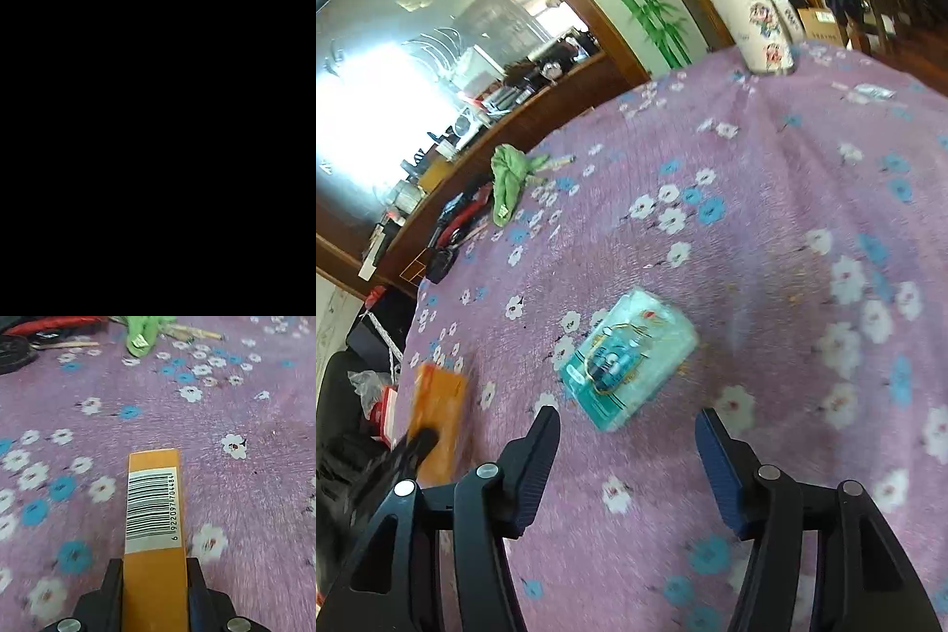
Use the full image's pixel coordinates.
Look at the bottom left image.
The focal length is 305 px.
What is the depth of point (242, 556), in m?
0.17
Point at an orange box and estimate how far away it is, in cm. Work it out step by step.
Position in the image: (154, 556)
Edges: (123, 566), (186, 566)
Size in the image = 186 − 123 = 63 px
Physical size ≈ 2.3 cm
Depth = focal length × physical size ÷ size in the image = 305 × 2.3 ÷ 63 = 11.1 cm
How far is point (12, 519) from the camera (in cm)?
19.1
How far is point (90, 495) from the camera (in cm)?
20.5
